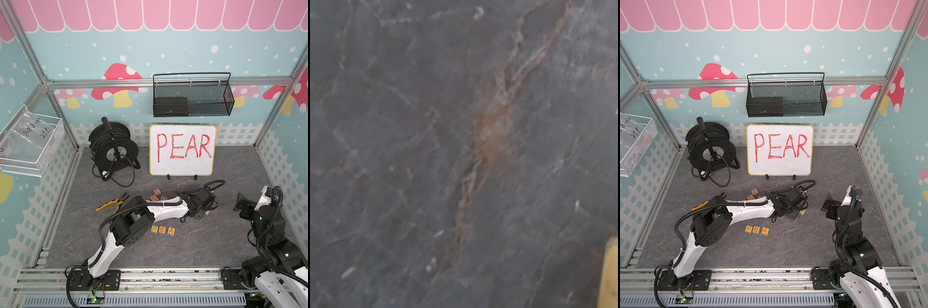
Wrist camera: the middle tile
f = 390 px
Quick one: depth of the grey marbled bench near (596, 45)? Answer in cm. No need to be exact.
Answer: Estimated at 10cm.
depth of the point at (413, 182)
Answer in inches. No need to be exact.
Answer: 5in or so.
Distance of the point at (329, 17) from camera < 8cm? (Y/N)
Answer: N
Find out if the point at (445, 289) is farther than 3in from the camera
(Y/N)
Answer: Y
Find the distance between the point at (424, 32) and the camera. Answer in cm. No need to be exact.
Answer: Looks like 13cm.
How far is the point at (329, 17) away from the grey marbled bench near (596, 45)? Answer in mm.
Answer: Around 81mm.
